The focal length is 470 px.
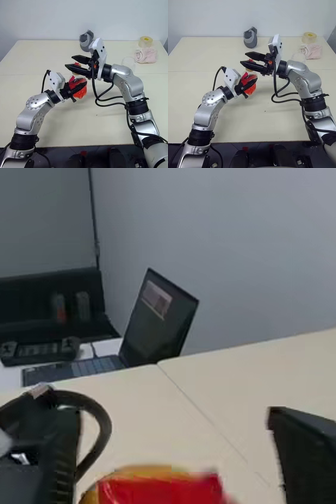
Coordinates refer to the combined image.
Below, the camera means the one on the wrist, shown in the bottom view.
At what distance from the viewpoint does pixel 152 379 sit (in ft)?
2.26

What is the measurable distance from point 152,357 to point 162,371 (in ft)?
0.77

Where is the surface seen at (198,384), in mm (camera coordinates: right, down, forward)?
(42, 69, 666)

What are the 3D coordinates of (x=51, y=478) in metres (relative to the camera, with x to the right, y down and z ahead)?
(-0.019, 0.023, 0.073)

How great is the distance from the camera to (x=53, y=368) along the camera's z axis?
3.397 feet

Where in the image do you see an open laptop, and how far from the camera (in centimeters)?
(157,317), 96.2 centimeters

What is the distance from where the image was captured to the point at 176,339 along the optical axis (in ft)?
2.94

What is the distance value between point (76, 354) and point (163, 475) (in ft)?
3.32

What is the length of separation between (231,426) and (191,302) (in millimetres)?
373

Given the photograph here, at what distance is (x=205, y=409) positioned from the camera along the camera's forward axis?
593mm

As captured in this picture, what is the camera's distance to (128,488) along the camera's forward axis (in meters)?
0.09

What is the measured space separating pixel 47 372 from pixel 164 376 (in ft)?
1.37

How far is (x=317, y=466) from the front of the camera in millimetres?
80

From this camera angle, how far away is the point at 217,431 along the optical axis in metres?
0.54

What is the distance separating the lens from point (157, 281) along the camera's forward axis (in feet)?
3.25
